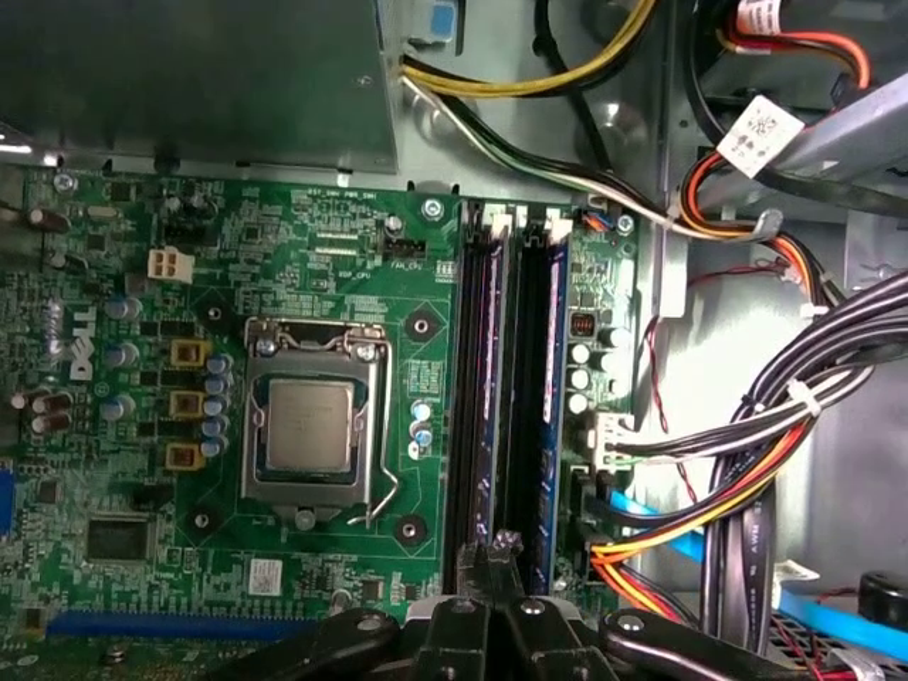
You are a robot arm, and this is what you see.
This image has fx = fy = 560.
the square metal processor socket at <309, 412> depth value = 7.9 inches.
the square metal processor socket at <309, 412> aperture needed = 1.1 inches.
